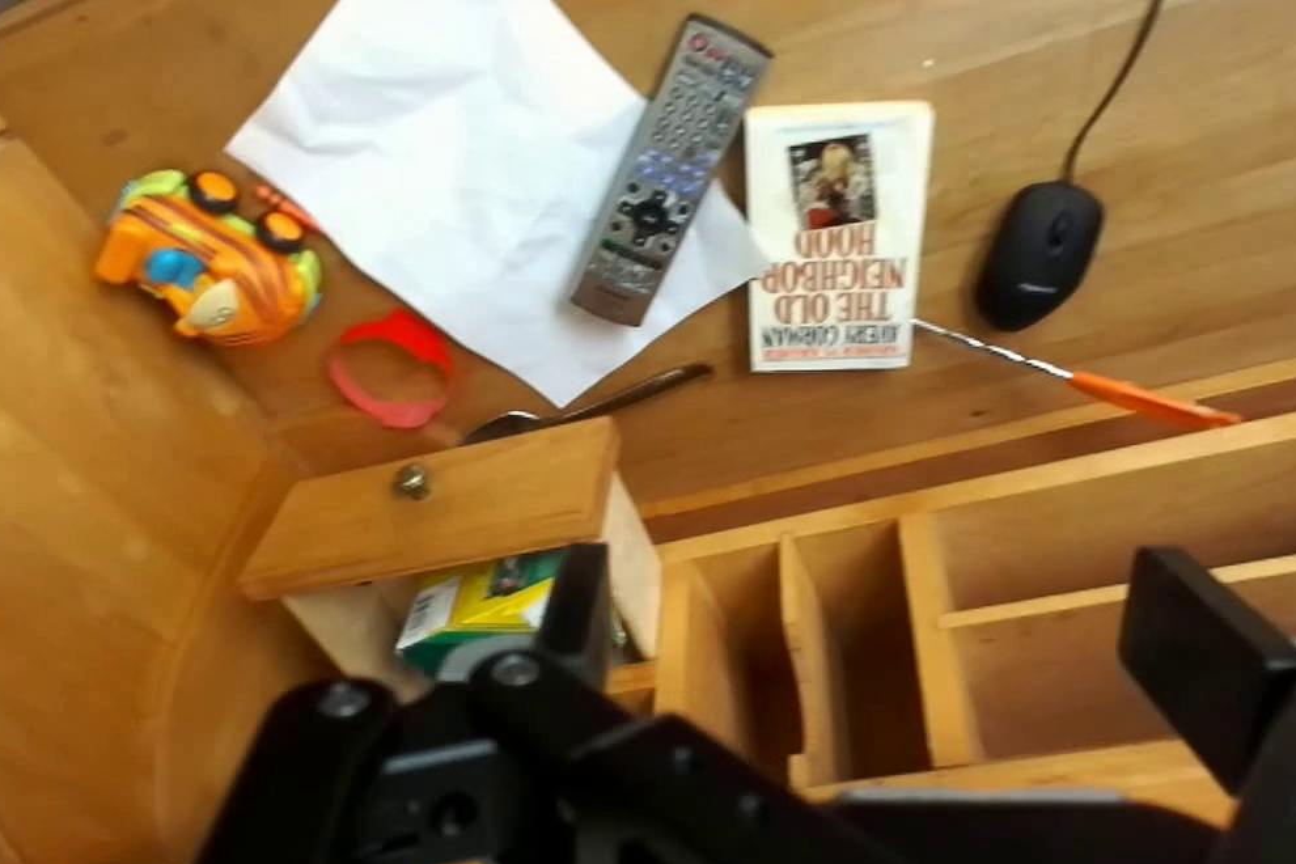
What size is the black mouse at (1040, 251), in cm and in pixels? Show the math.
Physical span ≈ 9.6 cm
Edges: (1006, 330), (1069, 184)
Apparent span = sqrt((1069 - 1006)^2 + (330 - 184)^2) = 159 px
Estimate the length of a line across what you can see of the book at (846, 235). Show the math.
Physical span ≈ 10.0 cm
Edges: (756, 238), (921, 234)
Apparent span = sqrt((921 - 756)^2 + (238 - 234)^2) = 165 px
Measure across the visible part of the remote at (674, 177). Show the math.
Physical span ≈ 4.9 cm
Edges: (627, 154), (703, 191)
Apparent span = sqrt((703 - 627)^2 + (191 - 154)^2) = 85 px
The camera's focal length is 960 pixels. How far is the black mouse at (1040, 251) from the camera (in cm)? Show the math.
Depth = focal length * physical span / apparent span = 960 * 9.6 / 159 = 58.0 cm
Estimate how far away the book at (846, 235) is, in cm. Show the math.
Depth = focal length * physical span / apparent span = 960 * 10.0 / 165 = 58.2 cm
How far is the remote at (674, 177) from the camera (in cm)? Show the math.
Depth = focal length * physical span / apparent span = 960 * 4.9 / 85 = 55.3 cm
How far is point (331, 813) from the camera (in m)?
0.090
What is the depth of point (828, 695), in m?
0.572
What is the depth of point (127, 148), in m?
0.590
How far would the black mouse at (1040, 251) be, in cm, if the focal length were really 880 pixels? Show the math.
Depth = focal length * physical span / apparent span = 880 * 9.6 / 159 = 53.1 cm
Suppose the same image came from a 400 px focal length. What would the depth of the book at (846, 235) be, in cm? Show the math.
Depth = focal length * physical span / apparent span = 400 * 10.0 / 165 = 24.2 cm
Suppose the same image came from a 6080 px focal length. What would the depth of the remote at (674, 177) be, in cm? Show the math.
Depth = focal length * physical span / apparent span = 6080 * 4.9 / 85 = 350.5 cm
